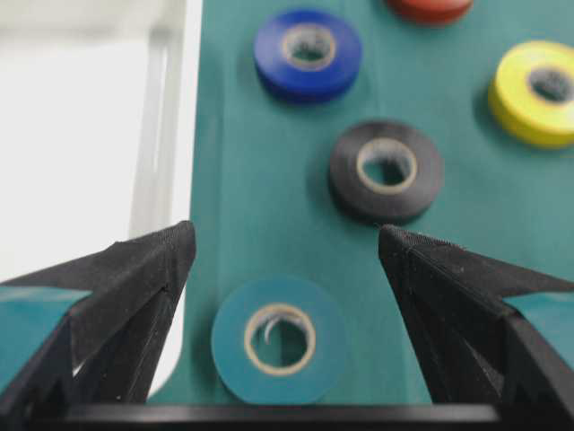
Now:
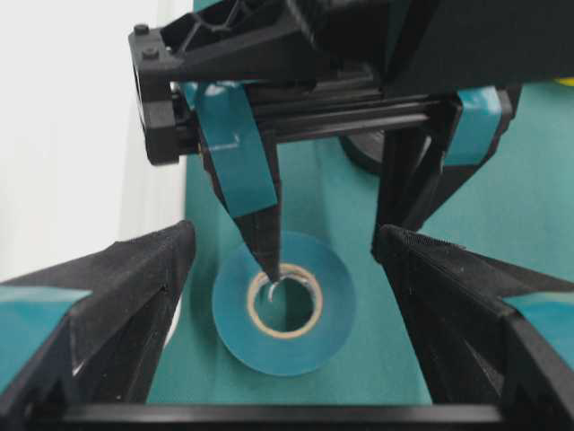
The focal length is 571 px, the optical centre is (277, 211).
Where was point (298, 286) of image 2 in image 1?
[292, 328]
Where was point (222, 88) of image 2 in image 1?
moved
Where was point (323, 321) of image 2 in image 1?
[316, 356]
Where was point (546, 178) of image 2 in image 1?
[522, 226]
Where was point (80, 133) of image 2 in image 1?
[92, 186]
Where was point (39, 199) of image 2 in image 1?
[53, 246]
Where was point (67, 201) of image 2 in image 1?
[78, 248]
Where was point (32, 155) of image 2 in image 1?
[47, 206]
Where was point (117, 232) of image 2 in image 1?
hidden
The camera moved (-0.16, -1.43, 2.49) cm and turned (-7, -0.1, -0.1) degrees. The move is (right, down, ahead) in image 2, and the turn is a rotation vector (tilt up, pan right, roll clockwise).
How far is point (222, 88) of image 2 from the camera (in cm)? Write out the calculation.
Match in image 1: it moved, so can't triangulate
Depth by eye ~ 16.9 cm
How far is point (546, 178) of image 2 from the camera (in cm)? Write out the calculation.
Match in image 1: (522, 226)
Lens distortion: small
With the camera's turn undone = (522, 226) rotated by (7, 0.1, 0.1) degrees = (524, 156)
Parallax in x = 524 - 546 = -22 px
Pixels from centre = 524 - 277 = 247 px
Depth = (focal length * move right - pixels from centre * move ahead) / parallax = (571 * (-0.16) - 247 * 2.49) / (-22) = (-91.36 - 615.03) / (-22) = -706.39 / (-22) = 32.1 cm
